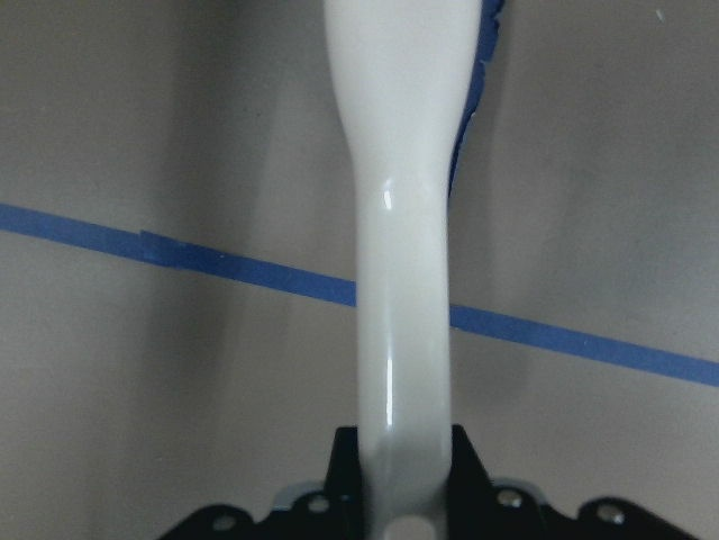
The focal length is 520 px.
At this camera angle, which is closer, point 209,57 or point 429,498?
point 429,498

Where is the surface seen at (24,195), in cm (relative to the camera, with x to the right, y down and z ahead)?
(-12.0, -2.7, 18.6)

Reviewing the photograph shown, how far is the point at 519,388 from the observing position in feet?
0.682

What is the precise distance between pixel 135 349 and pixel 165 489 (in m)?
0.064

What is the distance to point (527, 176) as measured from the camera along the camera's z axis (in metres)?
0.185

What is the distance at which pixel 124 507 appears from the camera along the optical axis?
222mm

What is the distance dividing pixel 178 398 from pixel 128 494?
0.052 meters

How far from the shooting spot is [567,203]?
18.8 centimetres

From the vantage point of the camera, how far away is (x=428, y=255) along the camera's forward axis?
129 mm

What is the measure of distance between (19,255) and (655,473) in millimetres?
267

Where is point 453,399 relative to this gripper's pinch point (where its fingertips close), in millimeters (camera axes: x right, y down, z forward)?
(25, -6, 48)

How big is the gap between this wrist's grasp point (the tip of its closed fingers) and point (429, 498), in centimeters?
3.4

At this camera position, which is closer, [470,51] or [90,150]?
[470,51]

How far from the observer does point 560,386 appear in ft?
0.681

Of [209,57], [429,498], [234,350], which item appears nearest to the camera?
[429,498]

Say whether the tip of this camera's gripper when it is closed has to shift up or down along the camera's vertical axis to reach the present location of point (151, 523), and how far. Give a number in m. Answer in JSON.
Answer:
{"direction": "down", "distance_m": 0.051}

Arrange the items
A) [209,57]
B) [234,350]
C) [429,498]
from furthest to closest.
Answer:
1. [234,350]
2. [209,57]
3. [429,498]

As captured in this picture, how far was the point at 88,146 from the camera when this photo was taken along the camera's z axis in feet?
0.595

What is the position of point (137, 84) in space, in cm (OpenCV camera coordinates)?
(-7.5, -6.3, 17.6)

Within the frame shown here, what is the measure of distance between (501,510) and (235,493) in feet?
0.474

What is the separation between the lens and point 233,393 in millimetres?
207

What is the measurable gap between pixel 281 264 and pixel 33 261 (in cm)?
9.2

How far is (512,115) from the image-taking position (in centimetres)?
17.9

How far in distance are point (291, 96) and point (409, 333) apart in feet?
0.316

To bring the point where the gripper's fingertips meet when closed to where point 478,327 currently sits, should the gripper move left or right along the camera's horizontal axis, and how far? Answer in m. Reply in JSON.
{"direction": "right", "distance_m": 0.033}

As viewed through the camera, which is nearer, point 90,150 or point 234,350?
point 90,150

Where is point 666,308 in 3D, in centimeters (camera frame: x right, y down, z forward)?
(11.7, 1.4, 19.9)
